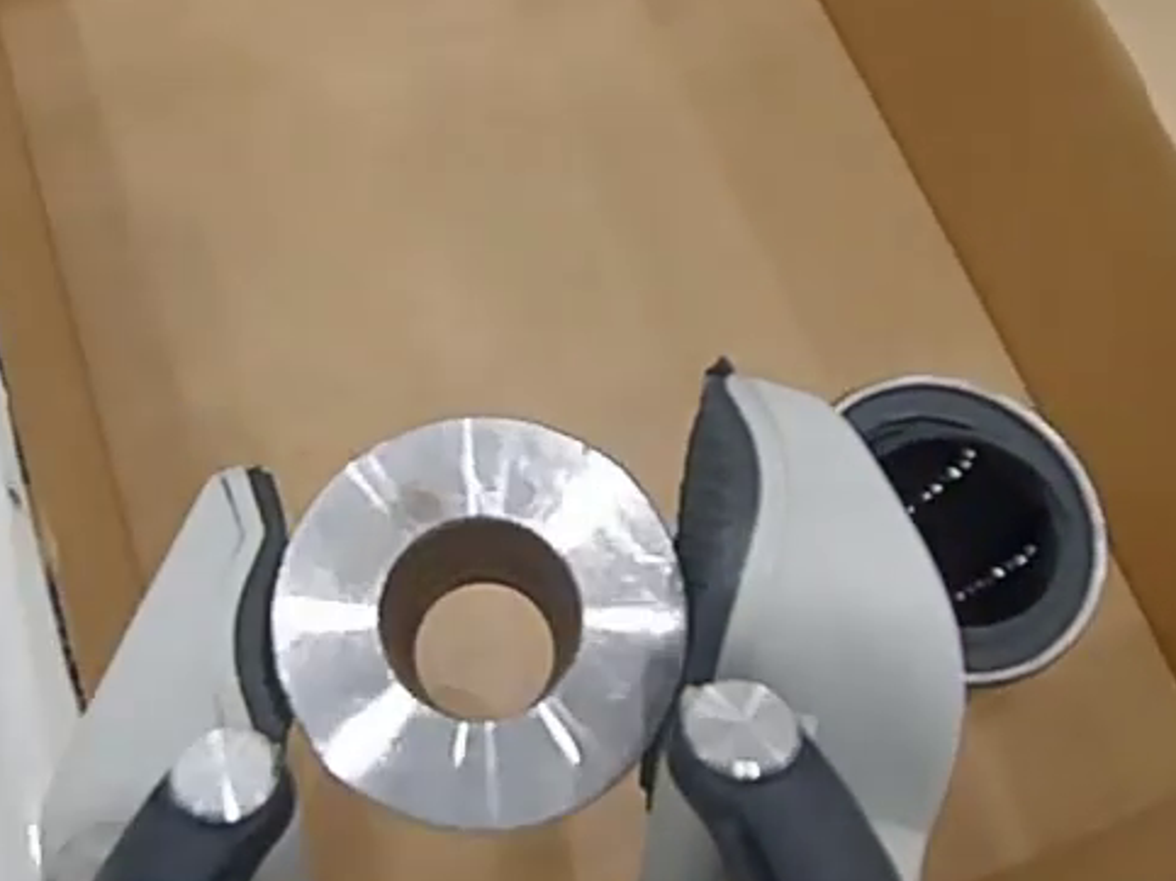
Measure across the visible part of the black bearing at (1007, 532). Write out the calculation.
True size ≈ 4.9 cm
Edge pixels: (933, 377), (1065, 654)
Size in pixels = √((1065 - 933)² + (654 - 377)²) = 307 px
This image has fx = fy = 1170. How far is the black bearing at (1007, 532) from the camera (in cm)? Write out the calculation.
Distance = focal length · true size / size in pixels = 1170 · 4.9 / 307 = 18.7 cm
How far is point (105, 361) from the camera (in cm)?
25.7
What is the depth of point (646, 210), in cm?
27.9
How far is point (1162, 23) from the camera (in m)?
0.233
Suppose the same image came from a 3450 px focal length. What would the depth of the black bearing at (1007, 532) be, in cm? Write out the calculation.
Distance = focal length · true size / size in pixels = 3450 · 4.9 / 307 = 55.1 cm
